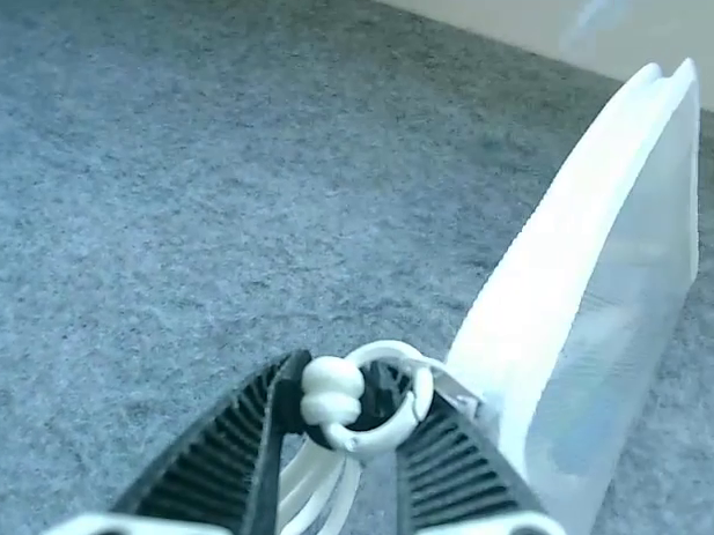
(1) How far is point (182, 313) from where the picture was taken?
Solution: 0.25 m
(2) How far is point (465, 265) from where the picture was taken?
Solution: 0.27 m
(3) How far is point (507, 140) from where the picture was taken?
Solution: 0.34 m
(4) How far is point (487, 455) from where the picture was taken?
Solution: 0.09 m
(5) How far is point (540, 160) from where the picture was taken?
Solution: 0.33 m
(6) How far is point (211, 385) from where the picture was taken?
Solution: 0.23 m
